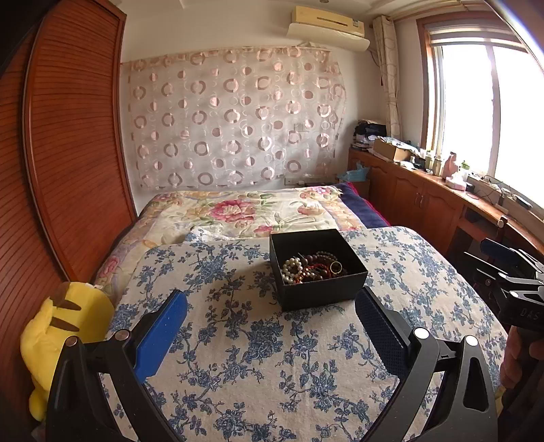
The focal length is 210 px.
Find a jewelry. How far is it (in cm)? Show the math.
Pixel: (312, 268)
Edge pixels: (280, 272), (339, 262)
Size in pixels = sqrt((339 - 280)^2 + (272 - 262)^2) = 60 px
Actual size: about 10.1 cm
Depth = focal length * actual size / size in pixels = 210 * 10.1 / 60 = 35.4 cm
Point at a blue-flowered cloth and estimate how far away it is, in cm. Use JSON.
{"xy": [237, 357], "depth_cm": 22.5}
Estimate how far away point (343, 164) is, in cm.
222.2
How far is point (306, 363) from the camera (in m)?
0.216
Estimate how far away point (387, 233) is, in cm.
47.2
